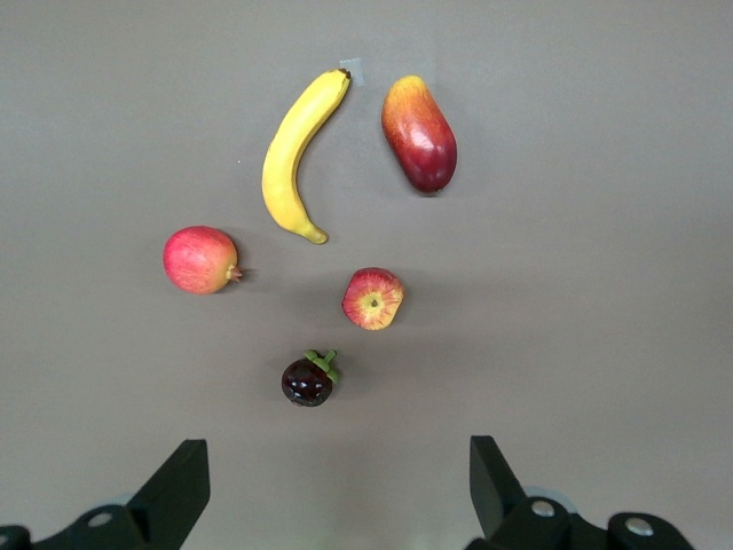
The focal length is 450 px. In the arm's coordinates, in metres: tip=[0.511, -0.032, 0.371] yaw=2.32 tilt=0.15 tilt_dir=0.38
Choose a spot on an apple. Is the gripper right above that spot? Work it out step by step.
Apple: pixel (372, 297)
Where the gripper would land: (377, 260)
Offset right in the image ≈ -0.004 m
Offset up in the image ≈ -0.029 m
Image right, in the arm's axes = (cos(yaw), sin(yaw)) = (cos(2.32), sin(2.32)) = (-0.681, 0.732)
Image up, in the arm's axes = (-sin(yaw), cos(yaw)) = (-0.732, -0.681)
Move = offset right × image right + offset up × image up = -0.004 × (-0.681, 0.732) + (-0.029) × (-0.732, -0.681) = (0.024, 0.017) m
New position = tip + move = (0.511, -0.032) + (0.024, 0.017) = (0.535, -0.015) m
Length of the move = √(0.024² + 0.017²) = 0.029 m
Lined up (within 0.02 m)? 0.029 ≥ 0.02, so no
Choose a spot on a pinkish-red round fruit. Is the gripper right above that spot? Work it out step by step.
Pinkish-red round fruit: pixel (199, 252)
Where the gripper would land: (377, 260)
Offset right in the image ≈ -0.188 m
Offset up in the image ≈ 0.024 m
Image right, in the arm's axes = (cos(yaw), sin(yaw)) = (cos(2.32), sin(2.32)) = (-0.681, 0.732)
Image up, in the arm's axes = (-sin(yaw), cos(yaw)) = (-0.732, -0.681)
Move = offset right × image right + offset up × image up = -0.188 × (-0.681, 0.732) + 0.024 × (-0.732, -0.681) = (0.110, -0.154) m
New position = tip + move = (0.511, -0.032) + (0.110, -0.154) = (0.621, -0.186) m
Length of the move = √(0.110² + (-0.154)²) = 0.189 m
Lined up (within 0.02 m)? 0.189 ≥ 0.02, so no
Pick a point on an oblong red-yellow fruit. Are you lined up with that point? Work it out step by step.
Oblong red-yellow fruit: pixel (418, 134)
Where the gripper would land: (377, 260)
Offset right in the image ≈ 0.046 m
Offset up in the image ≈ 0.139 m
Image right, in the arm's axes = (cos(yaw), sin(yaw)) = (cos(2.32), sin(2.32)) = (-0.681, 0.732)
Image up, in the arm's axes = (-sin(yaw), cos(yaw)) = (-0.732, -0.681)
Move = offset right × image right + offset up × image up = 0.046 × (-0.681, 0.732) + 0.139 × (-0.732, -0.681) = (-0.133, -0.061) m
New position = tip + move = (0.511, -0.032) + (-0.133, -0.061) = (0.378, -0.093) m
Length of the move = √((-0.133)² + (-0.061)²) = 0.146 m
Lined up (within 0.02 m)? 0.146 ≥ 0.02, so no
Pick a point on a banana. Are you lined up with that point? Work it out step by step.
Banana: pixel (324, 94)
Where the gripper would land: (377, 260)
Offset right in the image ≈ -0.051 m
Offset up in the image ≈ 0.184 m
Image right, in the arm's axes = (cos(yaw), sin(yaw)) = (cos(2.32), sin(2.32)) = (-0.681, 0.732)
Image up, in the arm's axes = (-sin(yaw), cos(yaw)) = (-0.732, -0.681)
Move = offset right × image right + offset up × image up = -0.051 × (-0.681, 0.732) + 0.184 × (-0.732, -0.681) = (-0.100, -0.163) m
New position = tip + move = (0.511, -0.032) + (-0.100, -0.163) = (0.411, -0.195) m
Length of the move = √((-0.100)² + (-0.163)²) = 0.191 m
Lined up (within 0.02 m)? 0.191 ≥ 0.02, so no
